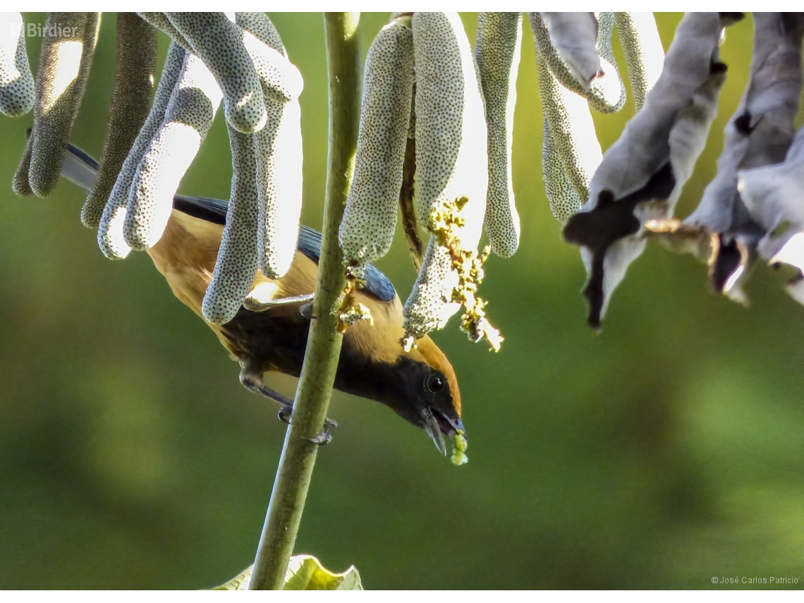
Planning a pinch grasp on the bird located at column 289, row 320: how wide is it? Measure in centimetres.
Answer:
4.4 cm
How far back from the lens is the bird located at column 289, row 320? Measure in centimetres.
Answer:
30.4 cm
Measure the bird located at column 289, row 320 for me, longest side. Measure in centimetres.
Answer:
12.6 cm
